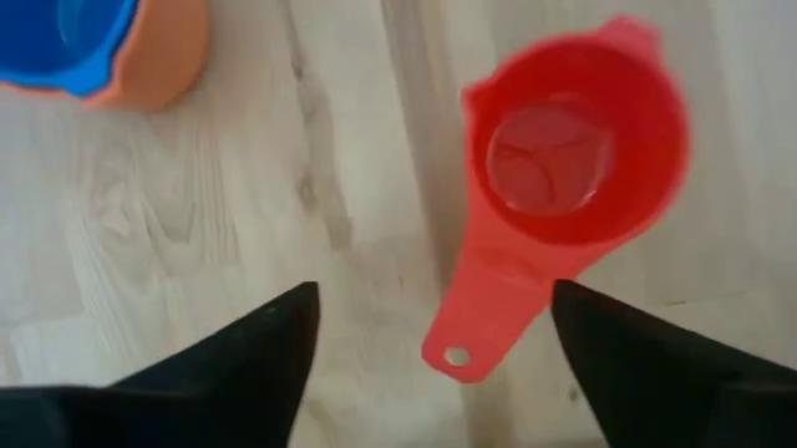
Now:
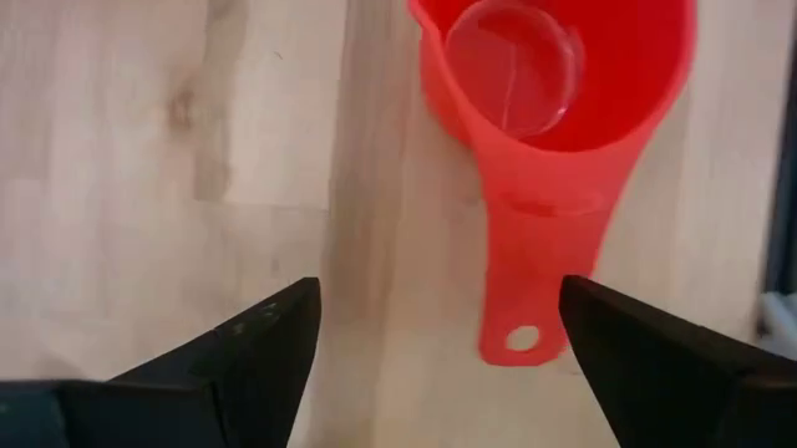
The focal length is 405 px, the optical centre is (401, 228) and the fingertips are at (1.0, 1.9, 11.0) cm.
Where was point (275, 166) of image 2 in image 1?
[380, 209]
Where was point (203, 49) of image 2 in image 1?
[307, 144]
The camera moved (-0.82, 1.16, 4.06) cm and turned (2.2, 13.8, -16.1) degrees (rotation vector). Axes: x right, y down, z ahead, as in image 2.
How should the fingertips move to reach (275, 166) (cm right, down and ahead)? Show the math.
Match in image 1: (380, 209)
Lens distortion: small
With the camera's turn undone = (380, 209) rotated by (-2.2, -13.8, 16.1) degrees = (285, 205)
Disparity in y = 205 − 166 = 39 px
Pixels from centre = 205 − 228 = -23 px
Depth = (focal length × move down − pixels from centre × move ahead) ÷ disparity = (405 × 1.16 − (-23) × 4.06) ÷ 39 = (469.8 − (-93.38)) ÷ 39 = 563.18 ÷ 39 = 14.4 cm
Right of the camera = (x − centre x) × depth ÷ focal length = (275 − 401) × 14.4 ÷ 405 = -4.5 cm
Down from the camera = (y − centre y) × depth ÷ focal length = (166 − 228) × 14.4 ÷ 405 = -2.2 cm
Offset = (right, down, depth) − fingertips = (-4.5, -2.2, 14.4) − (1.0, 1.9, 11.0) = (-5.5, -4.1, 3.4) cm
Would the fingertips close on that exact spot? no
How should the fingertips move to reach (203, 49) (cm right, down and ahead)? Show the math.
Match in image 1: (307, 144)
Lens distortion: small
With the camera's turn undone = (307, 144) rotated by (-2.2, -13.8, 16.1) degrees = (227, 115)
Disparity in y = 115 − 49 = 66 px
Pixels from centre = 115 − 228 = -113 px
Depth = (focal length × move down − pixels from centre × move ahead) ÷ disparity = (405 × 1.16 − (-113) × 4.06) ÷ 66 = (469.8 − (-458.78)) ÷ 66 = 928.58 ÷ 66 = 14.1 cm
Right of the camera = (x − centre x) × depth ÷ focal length = (203 − 401) × 14.1 ÷ 405 = -6.9 cm
Down from the camera = (y − centre y) × depth ÷ focal length = (49 − 228) × 14.1 ÷ 405 = -6.2 cm
Offset = (right, down, depth) − fingertips = (-6.9, -6.2, 14.1) − (1.0, 1.9, 11.0) = (-7.9, -8.1, 3.1) cm
Would the fingertips close on that exact spot? no
